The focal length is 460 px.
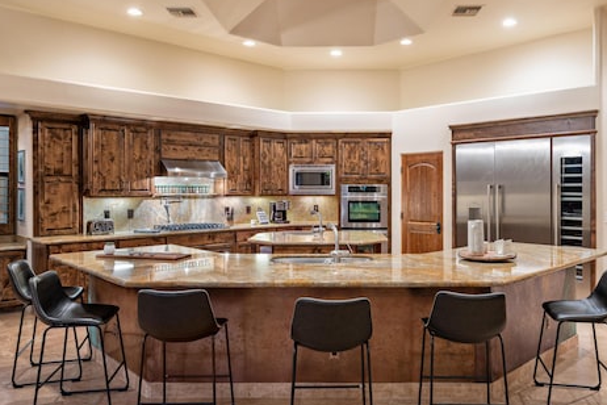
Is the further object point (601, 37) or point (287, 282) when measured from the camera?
point (601, 37)

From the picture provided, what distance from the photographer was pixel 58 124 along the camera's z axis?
20.0ft

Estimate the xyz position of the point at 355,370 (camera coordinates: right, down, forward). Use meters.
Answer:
(0.38, 1.21, 3.34)

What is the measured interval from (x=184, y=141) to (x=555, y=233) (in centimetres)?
535

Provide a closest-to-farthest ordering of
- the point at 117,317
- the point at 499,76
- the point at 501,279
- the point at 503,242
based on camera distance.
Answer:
the point at 501,279
the point at 117,317
the point at 503,242
the point at 499,76

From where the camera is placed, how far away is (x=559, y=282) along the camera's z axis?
4.09 meters

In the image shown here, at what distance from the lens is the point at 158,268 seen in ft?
11.6

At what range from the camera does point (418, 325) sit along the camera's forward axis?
3.27 metres

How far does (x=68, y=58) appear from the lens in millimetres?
6189

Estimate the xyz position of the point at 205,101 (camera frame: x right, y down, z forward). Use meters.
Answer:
(-1.49, -1.54, 7.16)

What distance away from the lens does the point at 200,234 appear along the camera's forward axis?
6905 millimetres

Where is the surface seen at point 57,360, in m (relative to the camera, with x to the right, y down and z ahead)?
(-2.13, 1.37, 4.14)

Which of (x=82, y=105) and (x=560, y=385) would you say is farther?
(x=82, y=105)

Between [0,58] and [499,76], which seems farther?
[499,76]

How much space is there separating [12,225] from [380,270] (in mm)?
5421

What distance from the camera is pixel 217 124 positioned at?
726 cm

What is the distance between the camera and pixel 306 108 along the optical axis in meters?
8.35

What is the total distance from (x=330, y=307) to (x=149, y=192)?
4.84 m

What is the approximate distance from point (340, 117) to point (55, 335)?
5.12 metres

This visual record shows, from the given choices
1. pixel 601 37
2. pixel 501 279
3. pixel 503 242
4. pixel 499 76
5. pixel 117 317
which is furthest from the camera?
pixel 499 76

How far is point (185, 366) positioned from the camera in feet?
11.2

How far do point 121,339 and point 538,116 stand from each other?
5472mm

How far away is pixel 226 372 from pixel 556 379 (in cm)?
260
